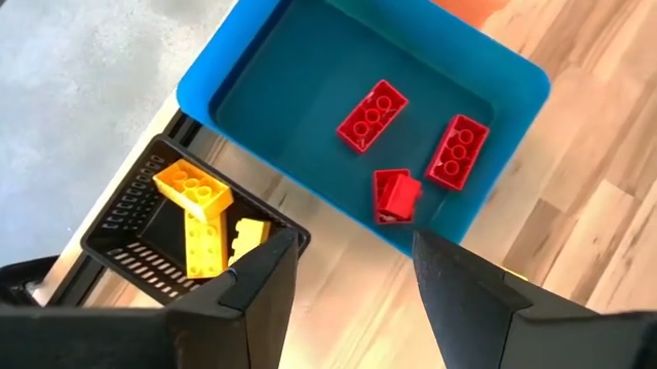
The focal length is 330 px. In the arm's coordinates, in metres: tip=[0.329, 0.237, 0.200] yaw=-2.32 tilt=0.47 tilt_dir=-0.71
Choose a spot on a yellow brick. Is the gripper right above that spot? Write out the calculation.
Yellow brick: at (192, 189)
Where the gripper would land: (347, 233)
Error right in the picture ≈ -0.134 m
Error up in the picture ≈ 0.040 m
Picture right, in the arm's axes = (cos(yaw), sin(yaw)) = (cos(-2.32), sin(-2.32)) = (-0.681, -0.732)
Picture up, in the arm's axes = (-sin(yaw), cos(yaw)) = (0.732, -0.681)
Move = error right * picture right + error up * picture up = -0.134 * (-0.681, -0.732) + 0.040 * (0.732, -0.681) = (0.121, 0.071) m
New position = tip + move = (0.329, 0.237) + (0.121, 0.071) = (0.450, 0.308) m
Distance to move = sqrt(0.121^2 + 0.071^2) = 0.140 m
Lined up (within 0.02 m)? 0.140 >= 0.02, so no
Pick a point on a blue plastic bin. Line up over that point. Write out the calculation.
Blue plastic bin: at (298, 55)
Where the gripper would land: (347, 233)
Error right in the picture ≈ -0.047 m
Error up in the picture ≈ 0.178 m
Picture right, in the arm's axes = (cos(yaw), sin(yaw)) = (cos(-2.32), sin(-2.32)) = (-0.681, -0.732)
Picture up, in the arm's axes = (-sin(yaw), cos(yaw)) = (0.732, -0.681)
Move = error right * picture right + error up * picture up = -0.047 * (-0.681, -0.732) + 0.178 * (0.732, -0.681) = (0.162, -0.087) m
New position = tip + move = (0.329, 0.237) + (0.162, -0.087) = (0.491, 0.150) m
Distance to move = sqrt(0.162^2 + (-0.087)^2) = 0.184 m
Lined up before moving (within 0.02 m)? 0.184 >= 0.02, so no
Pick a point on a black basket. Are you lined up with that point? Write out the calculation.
Black basket: at (133, 240)
Where the gripper would land: (347, 233)
Error right in the picture ≈ -0.199 m
Error up in the picture ≈ -0.005 m
Picture right, in the arm's axes = (cos(yaw), sin(yaw)) = (cos(-2.32), sin(-2.32)) = (-0.681, -0.732)
Picture up, in the arm's axes = (-sin(yaw), cos(yaw)) = (0.732, -0.681)
Move = error right * picture right + error up * picture up = -0.199 * (-0.681, -0.732) + (-0.005) * (0.732, -0.681) = (0.132, 0.149) m
New position = tip + move = (0.329, 0.237) + (0.132, 0.149) = (0.461, 0.386) m
Distance to move = sqrt(0.132^2 + 0.149^2) = 0.199 m
Lined up (within 0.02 m)? 0.199 >= 0.02, so no
